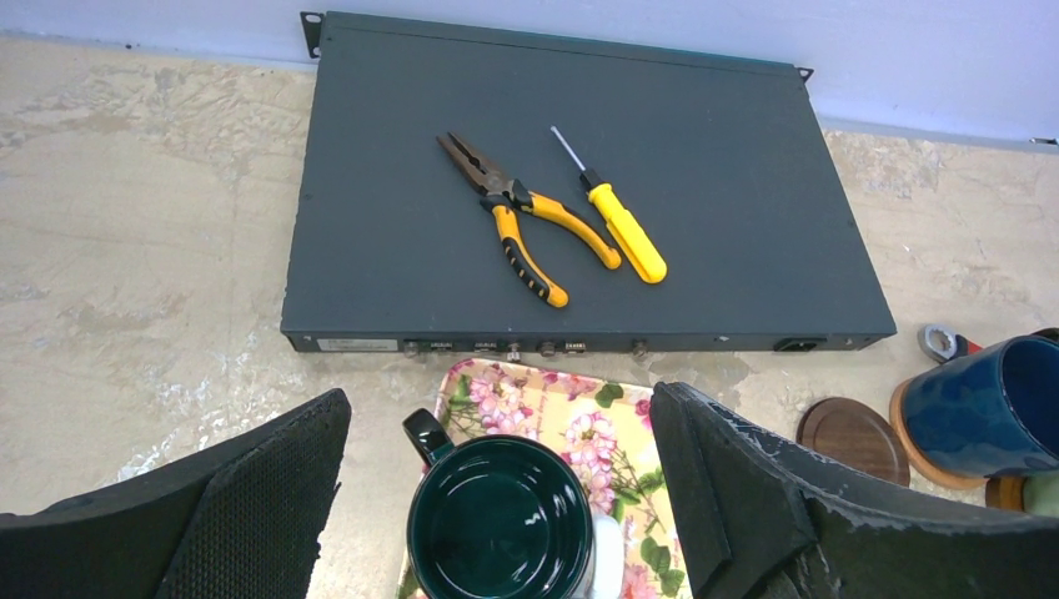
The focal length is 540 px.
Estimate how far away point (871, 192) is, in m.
0.531
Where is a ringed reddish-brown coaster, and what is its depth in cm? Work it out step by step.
Pixel: (843, 431)
Edges: (806, 412), (907, 458)
Size in the image = √((907 - 806)² + (458 - 412)²) = 111 px
Actual size ≈ 8.5 cm
Distance from the camera = focal length · actual size / size in the image = 540 · 8.5 / 111 = 41.4 cm
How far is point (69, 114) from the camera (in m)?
0.407
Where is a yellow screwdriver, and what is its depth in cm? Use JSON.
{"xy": [623, 225], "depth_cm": 38.3}
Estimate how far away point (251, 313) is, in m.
0.367
